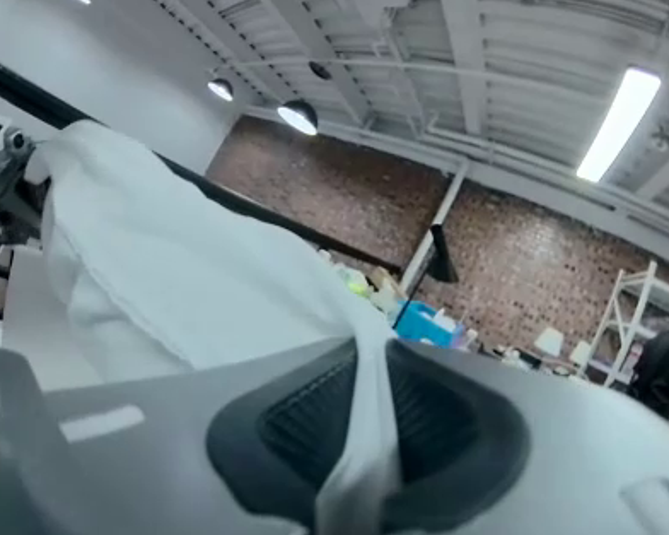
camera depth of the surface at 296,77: 376 cm
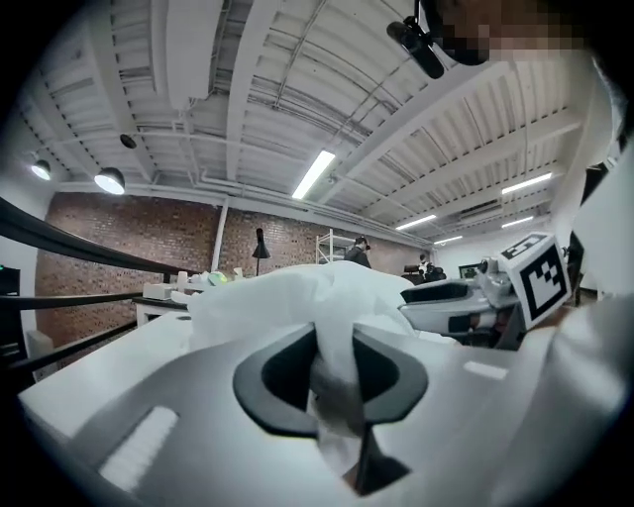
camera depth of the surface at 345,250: 396 cm
